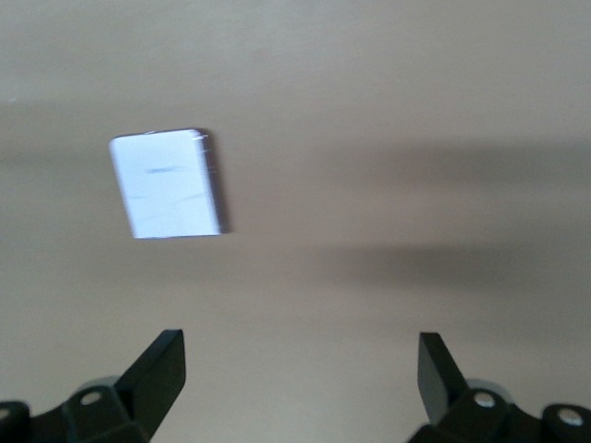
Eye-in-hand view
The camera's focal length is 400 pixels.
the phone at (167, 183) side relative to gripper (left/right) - left
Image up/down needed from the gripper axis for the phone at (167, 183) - up
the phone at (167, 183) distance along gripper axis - 14.5 cm
